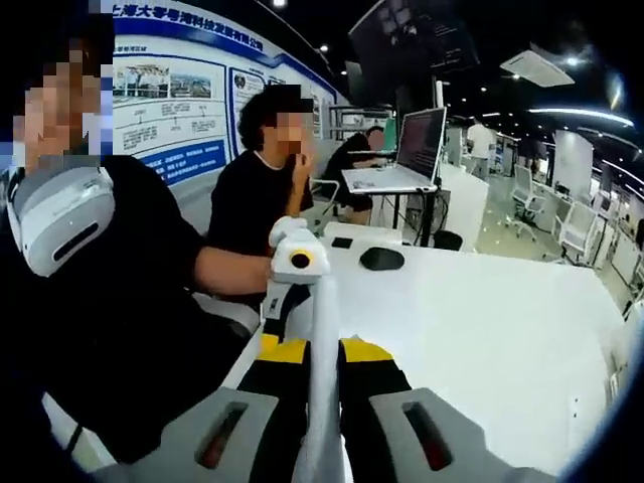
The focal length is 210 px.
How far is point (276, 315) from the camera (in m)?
0.23
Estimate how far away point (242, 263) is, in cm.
39.8
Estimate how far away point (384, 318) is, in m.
0.33
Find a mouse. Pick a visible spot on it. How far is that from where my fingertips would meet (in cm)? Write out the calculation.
Where the fingertips would meet: at (340, 330), depth ≈ 12.8 cm
Mouse: at (382, 259), depth ≈ 46.4 cm
Forward = object depth - fingertip depth = 46.4 - 12.8 = 33.6 cm
Right of the fingertips ≈ 12.4 cm
Down from the fingertips ≈ -2.2 cm
Total distance = √(forward² + right² + down²) = √(33.6² + 12.4² + (-2.2)²) = 35.9 cm
